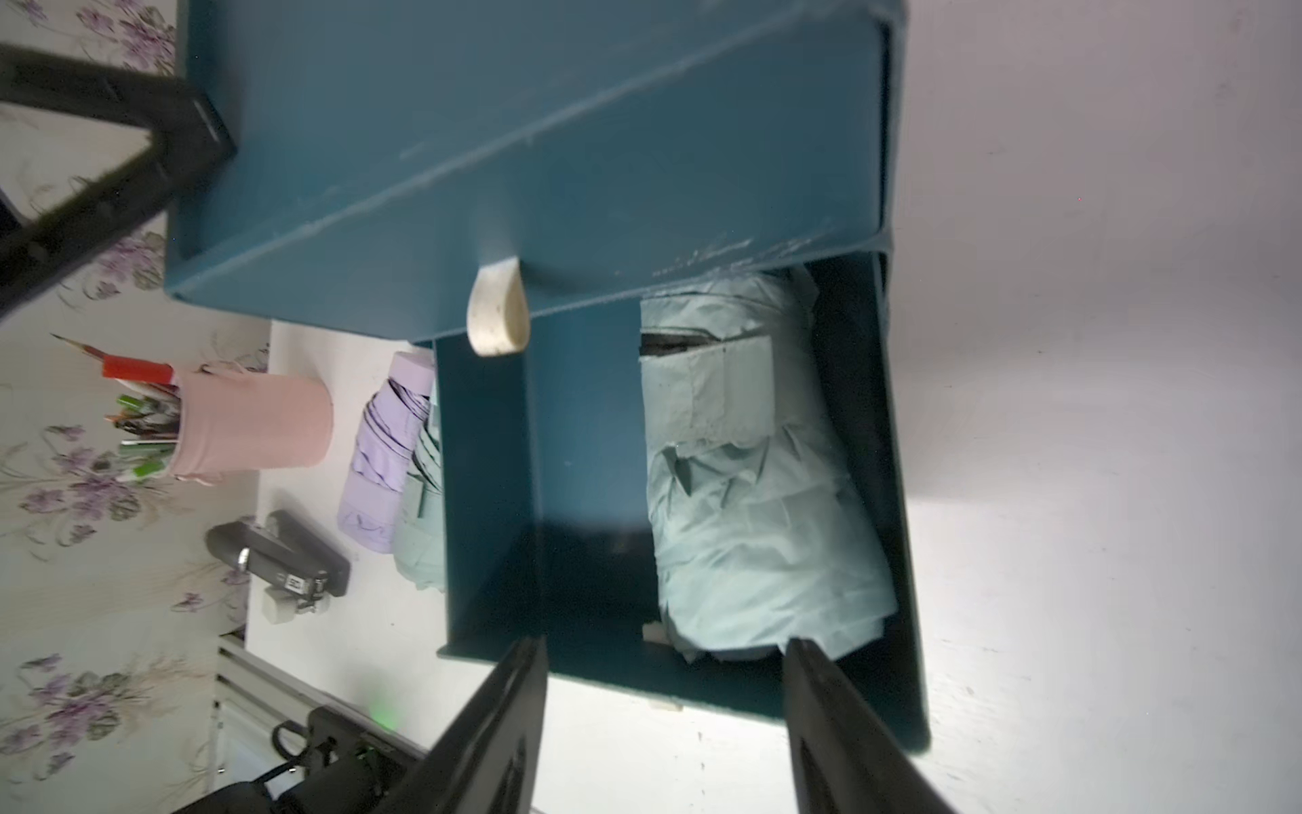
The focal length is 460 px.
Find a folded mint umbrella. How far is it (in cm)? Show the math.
Pixel: (754, 479)
Edges: (647, 483), (847, 460)
Size in the image = √((847 - 647)² + (483 - 460)²) = 201 px
True size ≈ 6.7 cm
Depth = focal length · true size / size in the image = 460 · 6.7 / 201 = 15.3 cm
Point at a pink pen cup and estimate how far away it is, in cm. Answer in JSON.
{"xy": [253, 429], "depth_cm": 41.3}
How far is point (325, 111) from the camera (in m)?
0.097
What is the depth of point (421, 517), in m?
0.346
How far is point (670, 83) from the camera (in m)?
0.062
